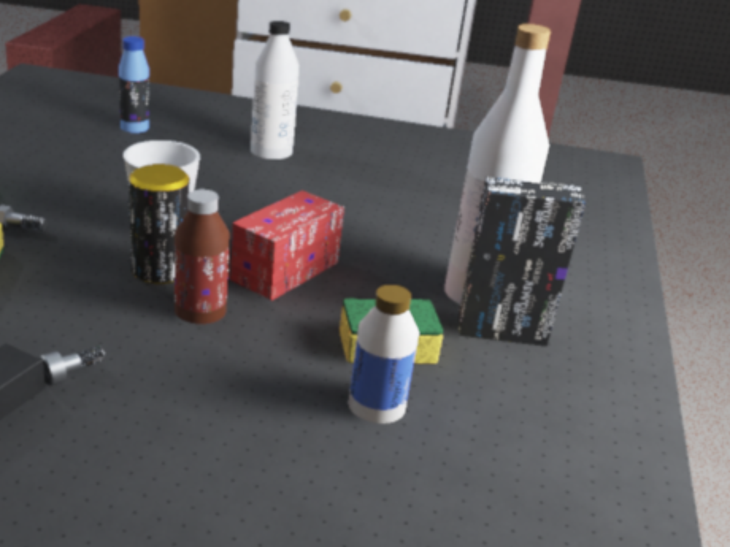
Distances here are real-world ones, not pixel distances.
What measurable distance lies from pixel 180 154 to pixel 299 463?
48.8cm

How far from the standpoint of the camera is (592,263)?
1.182m

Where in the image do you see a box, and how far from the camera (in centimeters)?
[286, 244], 100.4 centimeters

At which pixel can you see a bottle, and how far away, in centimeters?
(200,260), 92.6 centimeters

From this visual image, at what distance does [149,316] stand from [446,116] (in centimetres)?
134.7

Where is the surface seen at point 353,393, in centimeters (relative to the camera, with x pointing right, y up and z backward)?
(-1.1, -11.2, -86.0)

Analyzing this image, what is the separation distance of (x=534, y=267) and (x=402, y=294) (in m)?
0.195

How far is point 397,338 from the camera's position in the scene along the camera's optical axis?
81.6cm

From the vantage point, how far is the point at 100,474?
749 millimetres

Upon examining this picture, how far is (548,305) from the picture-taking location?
0.979 metres

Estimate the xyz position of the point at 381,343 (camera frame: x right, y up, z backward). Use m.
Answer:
(0.014, -0.061, -0.815)

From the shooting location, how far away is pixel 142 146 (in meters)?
1.115

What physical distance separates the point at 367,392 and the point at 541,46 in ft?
1.246

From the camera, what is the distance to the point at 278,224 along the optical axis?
1.020 metres

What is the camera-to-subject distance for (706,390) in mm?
2166

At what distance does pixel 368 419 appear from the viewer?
856 millimetres
